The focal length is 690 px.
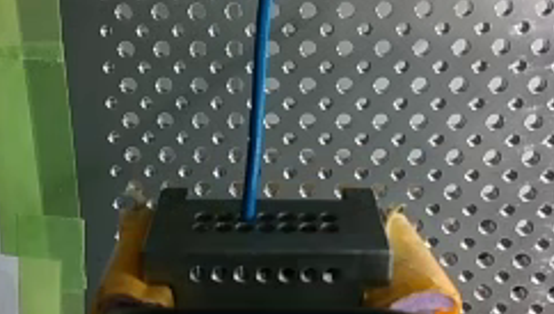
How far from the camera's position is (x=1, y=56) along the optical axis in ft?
1.243

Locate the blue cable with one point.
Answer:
[259,79]

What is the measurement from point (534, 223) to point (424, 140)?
78mm

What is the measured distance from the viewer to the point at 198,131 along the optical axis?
1.264 ft

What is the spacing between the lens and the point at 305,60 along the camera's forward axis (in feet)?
1.217

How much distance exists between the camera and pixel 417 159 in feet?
1.274

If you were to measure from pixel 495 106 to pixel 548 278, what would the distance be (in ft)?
0.348

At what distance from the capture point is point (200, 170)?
39.1 centimetres

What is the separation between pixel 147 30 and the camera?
1.220ft

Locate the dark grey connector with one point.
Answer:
[268,232]

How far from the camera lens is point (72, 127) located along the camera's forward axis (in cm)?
38.8

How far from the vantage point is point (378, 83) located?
0.378m

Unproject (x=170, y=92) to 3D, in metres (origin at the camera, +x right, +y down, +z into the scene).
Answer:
(-0.059, -0.036, 0.380)

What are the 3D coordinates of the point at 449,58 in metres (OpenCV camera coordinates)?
(0.091, -0.052, 0.367)

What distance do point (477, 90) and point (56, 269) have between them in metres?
0.264

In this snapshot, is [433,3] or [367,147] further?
[367,147]

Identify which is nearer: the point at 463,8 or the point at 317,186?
the point at 463,8

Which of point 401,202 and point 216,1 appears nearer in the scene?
point 216,1

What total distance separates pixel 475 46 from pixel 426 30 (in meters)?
0.027
